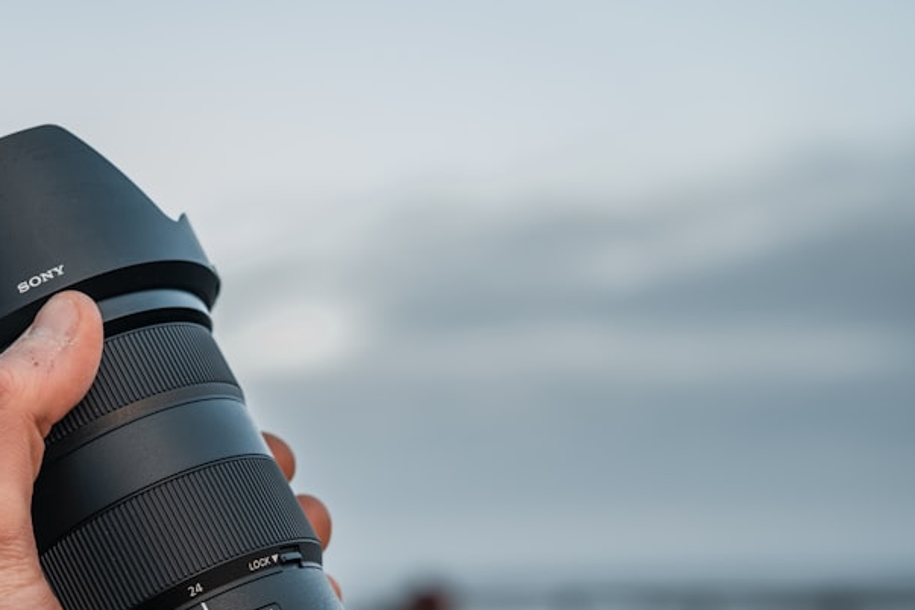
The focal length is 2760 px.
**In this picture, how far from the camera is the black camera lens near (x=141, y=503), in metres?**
Roughly 0.712 metres.

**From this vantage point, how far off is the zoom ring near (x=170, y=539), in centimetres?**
Roughly 71.2 centimetres.

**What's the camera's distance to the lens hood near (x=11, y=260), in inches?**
Roughly 28.4 inches.

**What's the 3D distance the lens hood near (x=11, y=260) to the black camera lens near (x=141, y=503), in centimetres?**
Roughly 7.3 centimetres.

